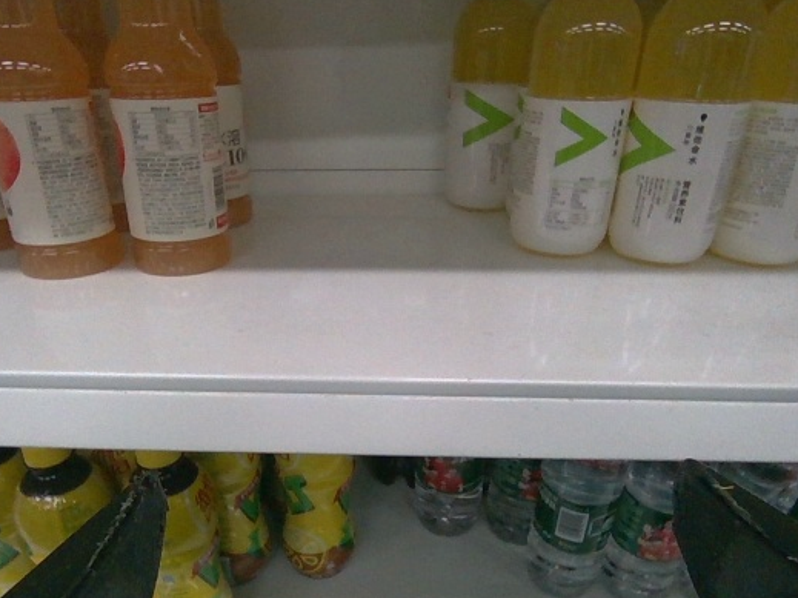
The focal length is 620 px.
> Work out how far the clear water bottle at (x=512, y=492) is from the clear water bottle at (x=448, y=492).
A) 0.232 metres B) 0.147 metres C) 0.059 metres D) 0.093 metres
C)
